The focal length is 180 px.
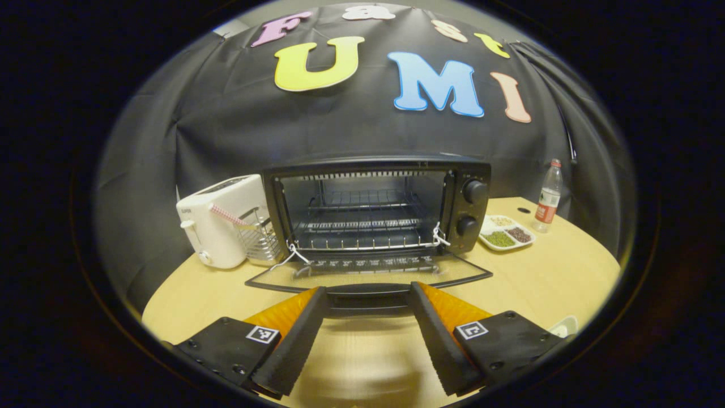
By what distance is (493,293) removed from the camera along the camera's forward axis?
200mm

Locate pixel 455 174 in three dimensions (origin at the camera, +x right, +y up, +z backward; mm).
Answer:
(139, 57, -242)

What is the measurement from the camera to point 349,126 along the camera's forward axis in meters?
0.517

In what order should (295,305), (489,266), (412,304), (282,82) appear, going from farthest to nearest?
(282,82)
(489,266)
(412,304)
(295,305)

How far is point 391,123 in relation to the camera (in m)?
0.516

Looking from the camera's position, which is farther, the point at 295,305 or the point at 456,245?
the point at 456,245

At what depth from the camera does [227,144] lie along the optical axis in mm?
491

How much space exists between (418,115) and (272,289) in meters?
0.658

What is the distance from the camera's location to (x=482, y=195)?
0.235 m

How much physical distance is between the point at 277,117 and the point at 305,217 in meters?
0.415

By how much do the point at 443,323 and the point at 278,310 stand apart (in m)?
0.105

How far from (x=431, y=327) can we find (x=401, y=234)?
0.287m

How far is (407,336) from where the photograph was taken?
6.35 inches

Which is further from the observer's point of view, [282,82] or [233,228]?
[282,82]

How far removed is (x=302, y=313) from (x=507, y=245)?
1.325 ft

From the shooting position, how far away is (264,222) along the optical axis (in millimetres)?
286

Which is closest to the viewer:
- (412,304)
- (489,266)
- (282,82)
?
(412,304)

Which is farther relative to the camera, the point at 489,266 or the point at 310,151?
the point at 310,151

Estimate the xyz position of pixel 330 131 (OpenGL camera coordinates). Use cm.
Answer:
(-10.0, 27.5, -52.0)

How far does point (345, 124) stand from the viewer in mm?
515

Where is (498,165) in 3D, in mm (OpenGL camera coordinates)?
(543, 190, -554)

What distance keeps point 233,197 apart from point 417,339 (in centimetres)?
40.8

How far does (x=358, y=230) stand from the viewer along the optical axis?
0.380 meters
